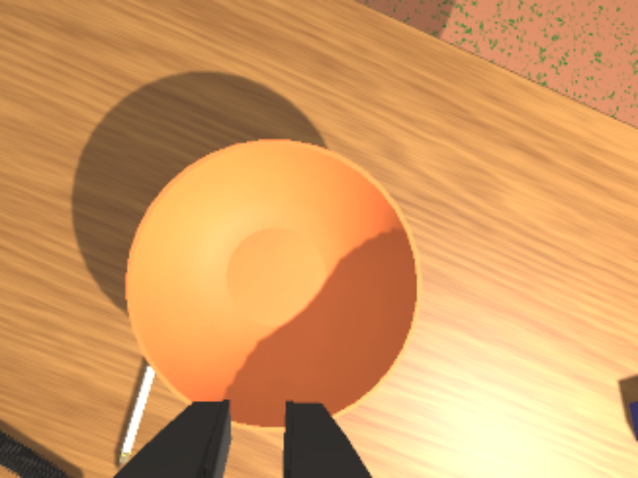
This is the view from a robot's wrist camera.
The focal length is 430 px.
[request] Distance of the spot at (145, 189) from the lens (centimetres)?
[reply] 31.6 centimetres.
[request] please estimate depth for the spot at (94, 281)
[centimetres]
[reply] 31.5 centimetres.
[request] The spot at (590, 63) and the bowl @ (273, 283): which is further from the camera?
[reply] The spot at (590, 63).
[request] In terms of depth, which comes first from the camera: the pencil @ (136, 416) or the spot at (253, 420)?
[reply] The spot at (253, 420).
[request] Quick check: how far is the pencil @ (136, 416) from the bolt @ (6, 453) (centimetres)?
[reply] 9.4 centimetres.
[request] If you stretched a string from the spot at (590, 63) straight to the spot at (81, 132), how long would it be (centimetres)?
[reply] 113.2 centimetres.
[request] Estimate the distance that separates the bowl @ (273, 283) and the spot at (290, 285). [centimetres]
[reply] 1.4 centimetres.
